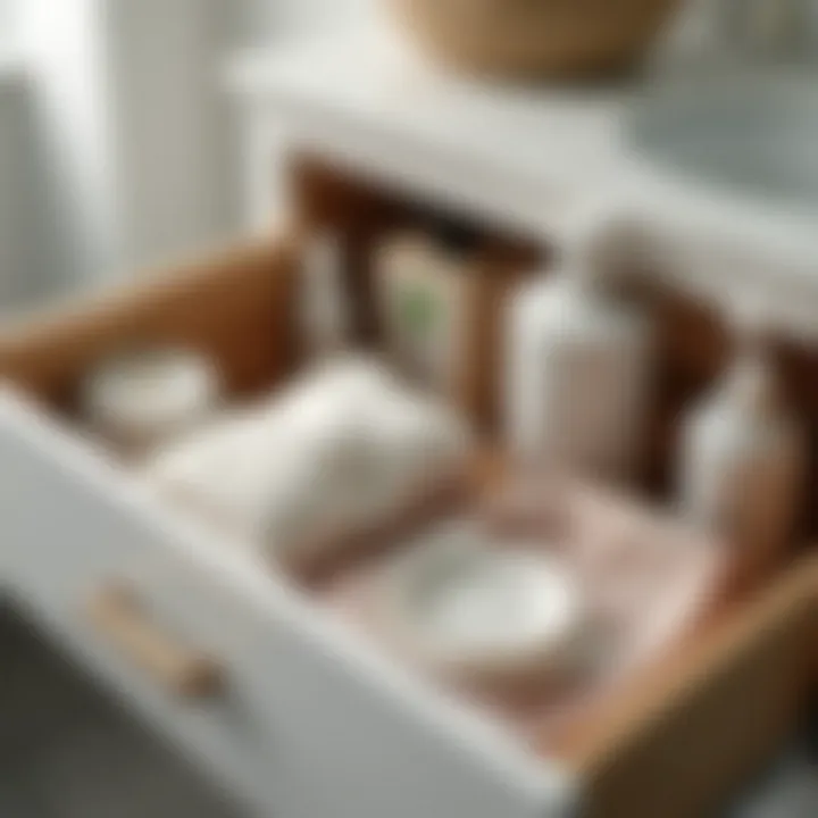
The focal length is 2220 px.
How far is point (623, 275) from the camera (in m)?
1.27
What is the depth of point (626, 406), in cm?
129.8
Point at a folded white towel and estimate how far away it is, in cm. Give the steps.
Position in the image: (312, 456)
Opposite edges: (160, 492), (460, 422)
Size in pixels = sqrt((460 - 160)**2 + (492 - 422)**2) = 308 px
Real size ~ 17.5 cm
Distance from the camera = focal length * real size / size in pixels = 2220 * 17.5 / 308 = 126.1 cm
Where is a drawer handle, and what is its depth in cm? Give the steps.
Position in the image: (152, 644)
Opposite edges: (91, 595), (217, 694)
Size in pixels = sqrt((217 - 91)**2 + (694 - 595)**2) = 160 px
Real size ~ 8.5 cm
Distance from the camera = focal length * real size / size in pixels = 2220 * 8.5 / 160 = 117.9 cm
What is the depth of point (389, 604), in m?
1.20
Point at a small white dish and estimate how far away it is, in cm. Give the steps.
Position in the image: (487, 608)
Opposite edges: (390, 583), (585, 633)
Size in pixels = sqrt((585 - 390)**2 + (633 - 583)**2) = 201 px
Real size ~ 10.9 cm
Distance from the camera = focal length * real size / size in pixels = 2220 * 10.9 / 201 = 120.4 cm
